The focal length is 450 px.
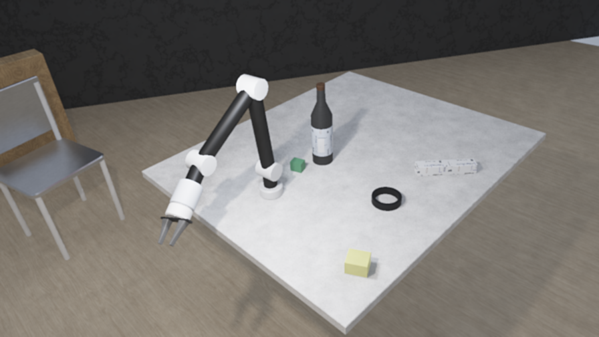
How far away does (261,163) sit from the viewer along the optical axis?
142.1cm

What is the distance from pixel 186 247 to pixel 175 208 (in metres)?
1.393

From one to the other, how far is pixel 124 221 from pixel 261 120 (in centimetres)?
175.5

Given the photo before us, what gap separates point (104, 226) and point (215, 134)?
1768 mm

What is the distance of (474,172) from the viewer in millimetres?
1534

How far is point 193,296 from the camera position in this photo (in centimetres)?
221.6

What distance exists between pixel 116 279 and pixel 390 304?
1400 mm

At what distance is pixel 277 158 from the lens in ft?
5.507

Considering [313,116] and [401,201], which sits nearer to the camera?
[401,201]

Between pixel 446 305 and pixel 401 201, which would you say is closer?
pixel 401 201

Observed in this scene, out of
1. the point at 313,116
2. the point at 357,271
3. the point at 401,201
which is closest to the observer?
the point at 357,271

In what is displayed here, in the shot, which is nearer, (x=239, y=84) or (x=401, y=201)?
(x=239, y=84)

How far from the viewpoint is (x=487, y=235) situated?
8.070 ft

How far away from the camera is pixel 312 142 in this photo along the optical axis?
159.8cm

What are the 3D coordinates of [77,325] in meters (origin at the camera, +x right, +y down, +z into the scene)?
(-1.046, 0.738, 2.111)

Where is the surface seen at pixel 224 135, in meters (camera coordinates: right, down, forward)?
(-0.209, -0.093, 1.257)

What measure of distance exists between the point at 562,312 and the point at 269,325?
1.329 meters

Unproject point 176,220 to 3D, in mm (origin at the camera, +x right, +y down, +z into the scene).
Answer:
(-327, 138, 1195)

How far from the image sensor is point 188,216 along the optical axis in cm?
120.2

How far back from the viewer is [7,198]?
2.485 meters

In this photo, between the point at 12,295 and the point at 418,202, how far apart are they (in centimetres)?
209.8

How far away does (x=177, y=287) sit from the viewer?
2.270 m

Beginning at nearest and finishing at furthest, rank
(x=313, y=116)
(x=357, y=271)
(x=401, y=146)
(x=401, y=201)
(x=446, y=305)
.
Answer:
(x=357, y=271) < (x=401, y=201) < (x=313, y=116) < (x=401, y=146) < (x=446, y=305)
